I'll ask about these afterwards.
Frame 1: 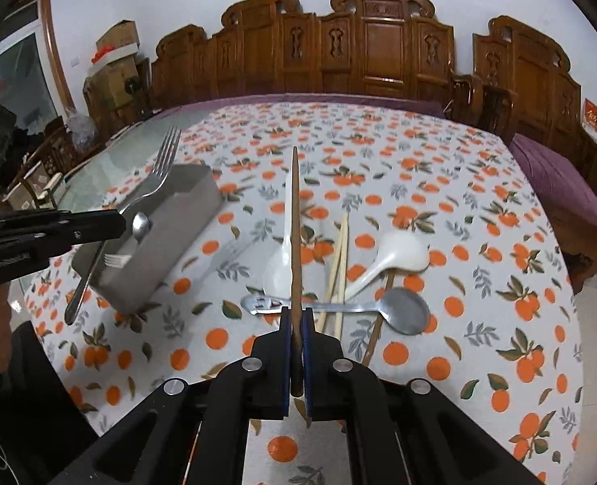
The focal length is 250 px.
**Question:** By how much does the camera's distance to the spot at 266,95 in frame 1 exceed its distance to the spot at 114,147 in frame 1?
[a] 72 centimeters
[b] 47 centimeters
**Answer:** [b]

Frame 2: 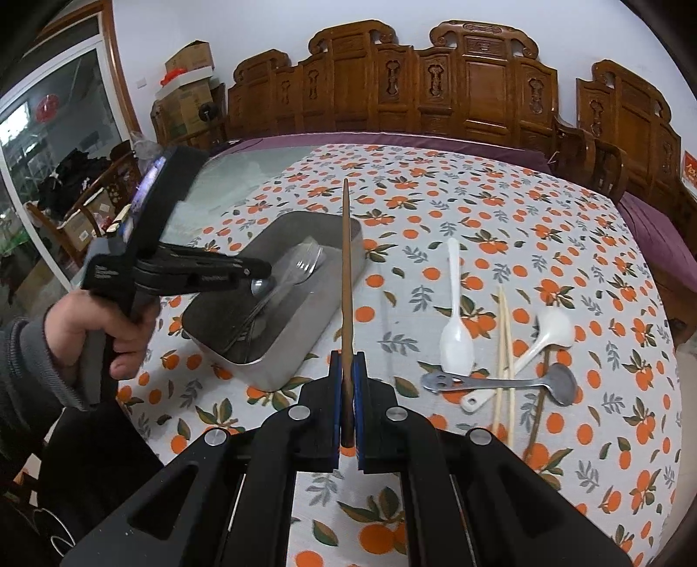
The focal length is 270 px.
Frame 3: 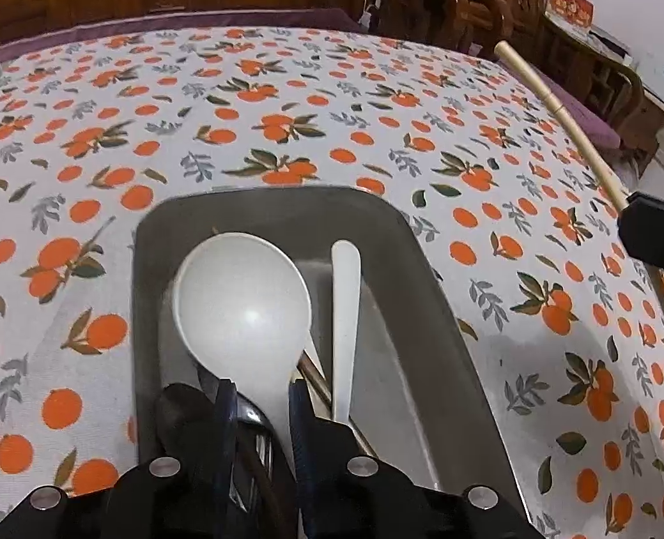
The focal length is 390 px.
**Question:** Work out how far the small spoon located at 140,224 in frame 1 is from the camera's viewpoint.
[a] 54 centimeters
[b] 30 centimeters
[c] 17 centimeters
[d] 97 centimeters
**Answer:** [b]

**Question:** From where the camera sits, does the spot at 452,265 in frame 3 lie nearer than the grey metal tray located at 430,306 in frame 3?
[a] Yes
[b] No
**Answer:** [b]

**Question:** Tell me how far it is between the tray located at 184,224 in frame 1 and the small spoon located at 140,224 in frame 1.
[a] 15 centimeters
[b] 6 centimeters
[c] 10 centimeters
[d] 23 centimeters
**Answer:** [c]

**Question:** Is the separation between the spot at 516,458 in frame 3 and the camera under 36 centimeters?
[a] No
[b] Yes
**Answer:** [b]

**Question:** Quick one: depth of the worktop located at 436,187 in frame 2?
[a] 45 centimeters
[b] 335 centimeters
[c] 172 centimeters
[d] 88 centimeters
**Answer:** [a]

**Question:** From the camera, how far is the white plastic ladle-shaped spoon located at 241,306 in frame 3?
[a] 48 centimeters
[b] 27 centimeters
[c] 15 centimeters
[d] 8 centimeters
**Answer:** [c]

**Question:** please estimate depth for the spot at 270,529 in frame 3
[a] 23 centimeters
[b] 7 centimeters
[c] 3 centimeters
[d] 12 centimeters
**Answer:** [d]

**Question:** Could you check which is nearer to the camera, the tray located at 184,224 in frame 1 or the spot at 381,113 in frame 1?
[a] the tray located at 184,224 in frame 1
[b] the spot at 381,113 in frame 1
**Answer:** [a]

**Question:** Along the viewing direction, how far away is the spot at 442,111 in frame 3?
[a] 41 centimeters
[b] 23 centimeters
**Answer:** [a]

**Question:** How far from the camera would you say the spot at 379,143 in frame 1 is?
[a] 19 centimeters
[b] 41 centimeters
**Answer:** [b]

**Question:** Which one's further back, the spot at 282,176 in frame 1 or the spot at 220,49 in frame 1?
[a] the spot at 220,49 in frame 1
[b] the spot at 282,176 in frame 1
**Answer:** [a]

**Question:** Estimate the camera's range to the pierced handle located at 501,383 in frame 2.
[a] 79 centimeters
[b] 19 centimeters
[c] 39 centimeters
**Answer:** [b]

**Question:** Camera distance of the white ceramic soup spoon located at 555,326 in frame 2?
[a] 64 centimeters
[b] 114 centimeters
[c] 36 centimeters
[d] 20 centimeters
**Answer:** [d]

